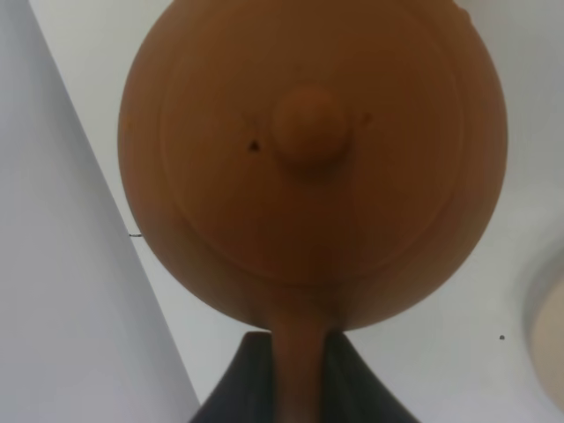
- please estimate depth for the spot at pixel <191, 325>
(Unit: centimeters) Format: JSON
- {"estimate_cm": 29.7}
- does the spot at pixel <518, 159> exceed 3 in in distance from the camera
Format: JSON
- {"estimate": true}
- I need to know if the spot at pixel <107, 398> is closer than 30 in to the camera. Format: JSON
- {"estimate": true}
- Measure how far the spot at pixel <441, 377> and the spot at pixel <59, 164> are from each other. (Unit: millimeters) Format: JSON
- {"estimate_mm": 216}
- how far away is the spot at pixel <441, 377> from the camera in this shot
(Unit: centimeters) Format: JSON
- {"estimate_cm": 23.6}
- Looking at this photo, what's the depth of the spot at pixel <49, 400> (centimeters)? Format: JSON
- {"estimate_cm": 33.0}
